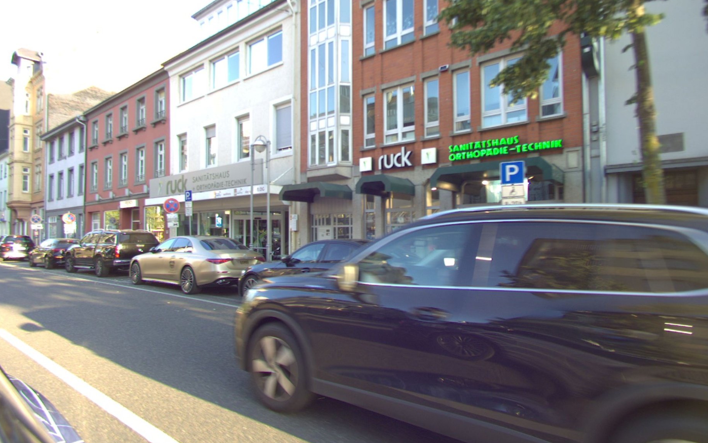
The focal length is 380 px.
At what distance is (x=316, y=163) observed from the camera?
13907 millimetres

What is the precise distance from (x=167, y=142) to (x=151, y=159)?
196 centimetres

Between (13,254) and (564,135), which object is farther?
(13,254)

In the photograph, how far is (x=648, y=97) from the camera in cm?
505

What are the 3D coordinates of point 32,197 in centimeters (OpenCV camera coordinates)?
(-2969, -218, 3516)

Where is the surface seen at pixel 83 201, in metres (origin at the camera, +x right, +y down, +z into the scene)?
(-19.08, -1.40, 26.96)

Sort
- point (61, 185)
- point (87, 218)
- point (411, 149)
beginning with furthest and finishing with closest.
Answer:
point (61, 185) > point (87, 218) > point (411, 149)

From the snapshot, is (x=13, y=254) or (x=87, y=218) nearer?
(x=13, y=254)

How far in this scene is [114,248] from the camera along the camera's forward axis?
13749 millimetres

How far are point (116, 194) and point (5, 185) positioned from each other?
30.5 meters

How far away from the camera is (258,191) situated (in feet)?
43.4

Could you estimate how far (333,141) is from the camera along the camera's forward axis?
14261 millimetres

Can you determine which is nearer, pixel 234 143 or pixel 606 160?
pixel 606 160

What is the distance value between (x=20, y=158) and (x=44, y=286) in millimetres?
32763

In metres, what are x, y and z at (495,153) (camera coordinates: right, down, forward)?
(3.46, -1.62, 9.45)

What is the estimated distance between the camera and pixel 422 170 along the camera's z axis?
10704 mm

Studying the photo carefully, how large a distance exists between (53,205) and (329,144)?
29245 mm

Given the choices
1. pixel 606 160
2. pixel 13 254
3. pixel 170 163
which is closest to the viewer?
pixel 606 160

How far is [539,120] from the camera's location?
29.6 feet

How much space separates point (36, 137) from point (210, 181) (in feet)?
103

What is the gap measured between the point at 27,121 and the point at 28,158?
11.1ft

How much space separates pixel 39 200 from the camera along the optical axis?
33.9m

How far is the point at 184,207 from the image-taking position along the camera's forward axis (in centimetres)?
1456
